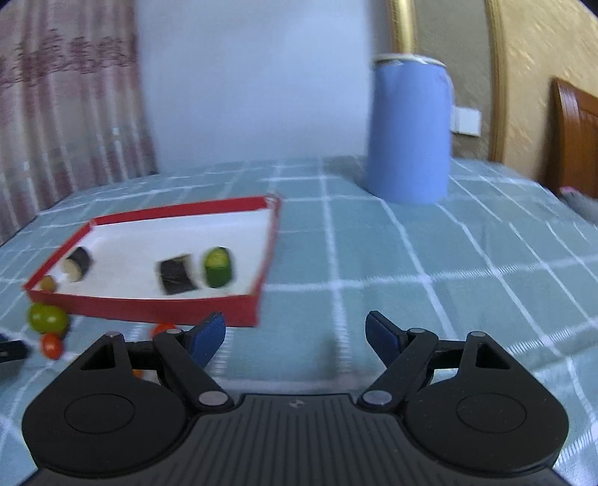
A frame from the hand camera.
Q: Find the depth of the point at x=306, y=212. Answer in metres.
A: 0.392
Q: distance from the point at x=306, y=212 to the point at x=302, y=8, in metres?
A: 0.935
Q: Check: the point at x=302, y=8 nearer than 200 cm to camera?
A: yes
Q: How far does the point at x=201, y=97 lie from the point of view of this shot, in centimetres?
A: 106.7
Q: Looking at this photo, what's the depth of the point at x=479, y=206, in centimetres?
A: 37.7
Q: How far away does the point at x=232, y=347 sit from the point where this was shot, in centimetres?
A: 20.2
